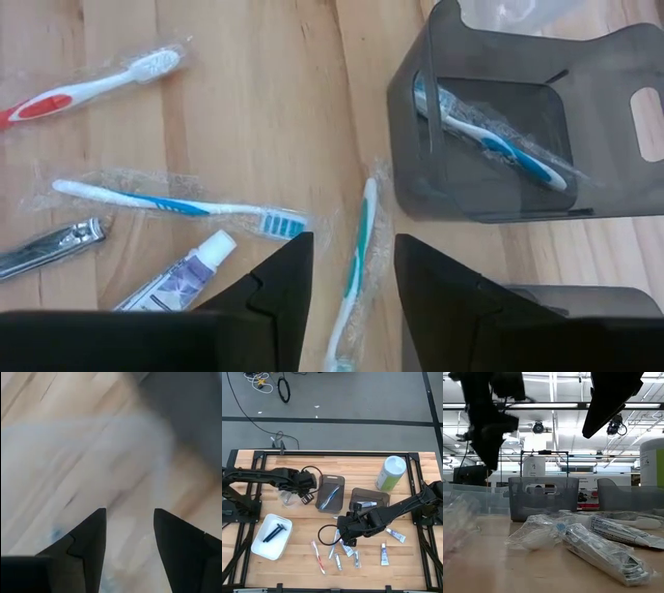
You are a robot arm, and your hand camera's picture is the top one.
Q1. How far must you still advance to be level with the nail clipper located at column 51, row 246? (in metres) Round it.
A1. around 0.08 metres

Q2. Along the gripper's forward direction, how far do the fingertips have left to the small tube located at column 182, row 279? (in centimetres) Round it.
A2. around 7 centimetres

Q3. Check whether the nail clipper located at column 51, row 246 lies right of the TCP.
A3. no

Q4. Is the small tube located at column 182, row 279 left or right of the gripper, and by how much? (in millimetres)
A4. 98 millimetres to the left

